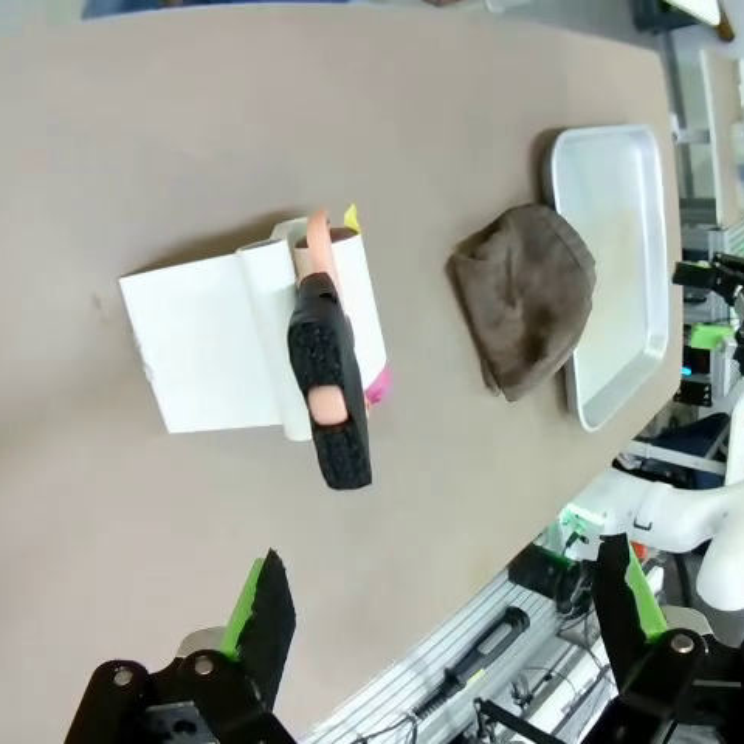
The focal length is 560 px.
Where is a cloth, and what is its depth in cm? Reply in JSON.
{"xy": [524, 295], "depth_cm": 52.7}
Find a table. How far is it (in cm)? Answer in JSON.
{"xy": [51, 154], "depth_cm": 25.8}
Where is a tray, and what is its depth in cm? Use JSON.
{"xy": [619, 233], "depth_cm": 68.9}
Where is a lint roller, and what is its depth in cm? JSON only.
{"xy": [324, 374], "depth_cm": 22.3}
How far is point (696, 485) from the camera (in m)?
2.16
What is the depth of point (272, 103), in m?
0.34
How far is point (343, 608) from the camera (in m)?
0.47
